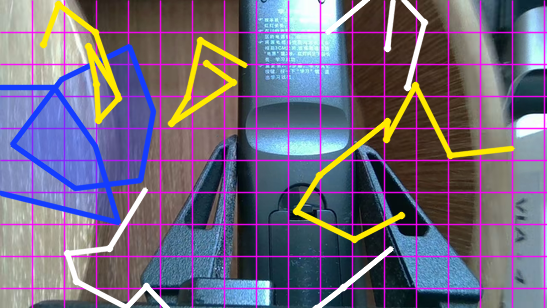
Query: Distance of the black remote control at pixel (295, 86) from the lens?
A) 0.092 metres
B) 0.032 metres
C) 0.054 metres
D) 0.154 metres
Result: A) 0.092 metres
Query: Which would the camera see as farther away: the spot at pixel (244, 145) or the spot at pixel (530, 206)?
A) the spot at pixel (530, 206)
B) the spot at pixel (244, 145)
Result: A) the spot at pixel (530, 206)
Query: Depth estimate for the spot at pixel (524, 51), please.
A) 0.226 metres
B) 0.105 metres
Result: A) 0.226 metres
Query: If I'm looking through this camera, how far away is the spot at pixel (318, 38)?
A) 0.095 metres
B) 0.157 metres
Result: A) 0.095 metres
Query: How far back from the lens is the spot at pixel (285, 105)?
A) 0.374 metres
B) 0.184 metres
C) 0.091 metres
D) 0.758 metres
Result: C) 0.091 metres
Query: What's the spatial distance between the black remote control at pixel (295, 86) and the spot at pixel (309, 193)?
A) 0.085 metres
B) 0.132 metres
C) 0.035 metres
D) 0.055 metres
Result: C) 0.035 metres
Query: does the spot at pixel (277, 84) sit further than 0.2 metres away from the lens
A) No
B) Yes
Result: A) No
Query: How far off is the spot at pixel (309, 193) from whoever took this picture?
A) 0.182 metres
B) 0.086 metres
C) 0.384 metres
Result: B) 0.086 metres
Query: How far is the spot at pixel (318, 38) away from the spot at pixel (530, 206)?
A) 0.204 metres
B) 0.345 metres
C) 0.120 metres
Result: A) 0.204 metres
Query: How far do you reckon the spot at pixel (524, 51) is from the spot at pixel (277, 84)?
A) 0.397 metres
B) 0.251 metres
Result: B) 0.251 metres
